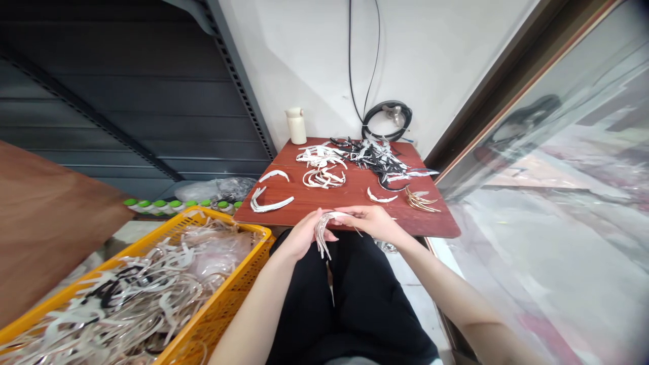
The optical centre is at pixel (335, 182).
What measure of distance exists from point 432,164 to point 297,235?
0.73m

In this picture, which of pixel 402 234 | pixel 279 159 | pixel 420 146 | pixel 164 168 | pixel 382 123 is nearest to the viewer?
pixel 402 234

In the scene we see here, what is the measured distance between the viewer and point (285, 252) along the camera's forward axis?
261 mm

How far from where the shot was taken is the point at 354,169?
58.0cm

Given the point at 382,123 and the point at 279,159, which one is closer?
the point at 279,159

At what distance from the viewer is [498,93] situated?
1.579 ft

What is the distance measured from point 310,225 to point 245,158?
0.77m

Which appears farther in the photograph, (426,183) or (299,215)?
(426,183)

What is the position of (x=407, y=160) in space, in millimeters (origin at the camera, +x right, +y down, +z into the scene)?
(290, -118, 642)

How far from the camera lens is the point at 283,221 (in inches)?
15.53

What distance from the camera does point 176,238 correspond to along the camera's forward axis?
70.5 cm

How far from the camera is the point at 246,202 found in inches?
18.06

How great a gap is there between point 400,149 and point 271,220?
0.65m

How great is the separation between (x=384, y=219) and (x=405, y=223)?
16.1 cm

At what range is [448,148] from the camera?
0.66 metres

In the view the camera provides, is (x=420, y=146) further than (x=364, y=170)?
Yes

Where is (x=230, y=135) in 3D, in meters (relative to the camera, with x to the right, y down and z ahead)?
(-0.485, -0.294, 0.740)

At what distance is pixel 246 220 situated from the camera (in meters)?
0.40

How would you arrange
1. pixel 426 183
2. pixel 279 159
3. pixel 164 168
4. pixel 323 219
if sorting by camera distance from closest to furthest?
1. pixel 323 219
2. pixel 426 183
3. pixel 279 159
4. pixel 164 168

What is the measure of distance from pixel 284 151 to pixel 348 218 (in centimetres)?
52.1

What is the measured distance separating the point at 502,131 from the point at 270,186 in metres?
0.97

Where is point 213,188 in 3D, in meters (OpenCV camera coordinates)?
(-0.727, 0.045, 0.948)

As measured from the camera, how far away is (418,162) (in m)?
0.63
